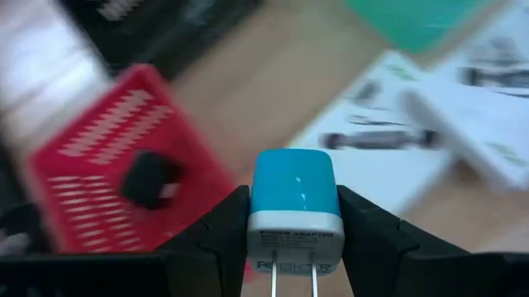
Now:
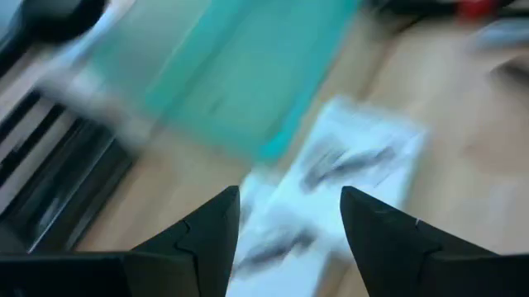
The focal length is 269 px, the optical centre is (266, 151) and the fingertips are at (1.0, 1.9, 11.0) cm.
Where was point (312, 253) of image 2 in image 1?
[433, 153]
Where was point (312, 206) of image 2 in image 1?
[464, 108]
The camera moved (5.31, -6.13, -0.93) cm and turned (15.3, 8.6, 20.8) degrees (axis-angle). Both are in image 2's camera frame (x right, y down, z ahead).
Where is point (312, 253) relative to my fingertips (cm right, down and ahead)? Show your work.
Match in image 1: (433, 153)
Lens distortion: small
With the camera's turn undone = (433, 153) rotated by (-15.3, -8.6, -20.8) degrees = (386, 173)
Disparity in y = 173 - 253 = -80 px
Pixels from centre = 173 - 151 = 22 px
Depth = (focal length * move down - pixels from centre * move ahead) / disparity = (269 * (-6.13) - 22 * (-0.93)) / (-80) = (-1648.97 - (-20.46)) / (-80) = -1628.51 / (-80) = 20.4 cm
Right of the camera ≈ 3.5 cm
Down from the camera ≈ 7.9 cm
From the fingertips = (right, down, depth) - fingertips = (3.5, 7.9, 20.4) - (1.0, 1.9, 11.0) = (2.5, 6.0, 9.4) cm
Would closing now pinch that exact spot? no
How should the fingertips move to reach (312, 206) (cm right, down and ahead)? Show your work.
Match in image 1: (464, 108)
Lens distortion: small
With the camera's turn undone = (464, 108) rotated by (-15.3, -8.6, -20.8) degrees = (391, 127)
Disparity in x = 391 - 312 = 79 px
Pixels from centre = 391 - 266 = 125 px
Depth = (focal length * move right - pixels from centre * move ahead) / disparity = (269 * 5.31 - 125 * (-0.93)) / 79 = (1428.39 - (-116.25)) / 79 = 1544.64 / 79 = 19.6 cm
Right of the camera = (x - centre x) * depth / focal length = (312 - 266) * 19.6 / 269 = 3.4 cm
Down from the camera = (y - centre y) * depth / focal length = (206 - 151) * 19.6 / 269 = 4.0 cm
From the fingertips = (right, down, depth) - fingertips = (3.4, 4.0, 19.6) - (1.0, 1.9, 11.0) = (2.4, 2.1, 8.6) cm
Would closing now pinch that exact spot? no
